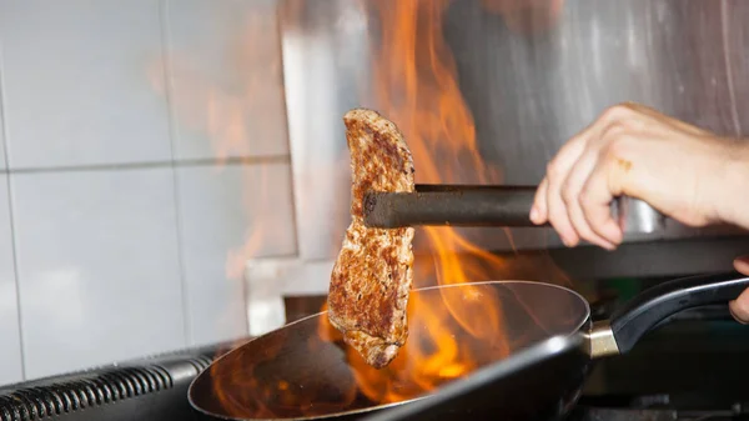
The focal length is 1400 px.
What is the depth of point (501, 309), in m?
1.311
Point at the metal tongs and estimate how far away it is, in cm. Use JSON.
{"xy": [486, 209], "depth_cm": 99.9}
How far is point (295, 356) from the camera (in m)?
1.298
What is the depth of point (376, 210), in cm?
112.6
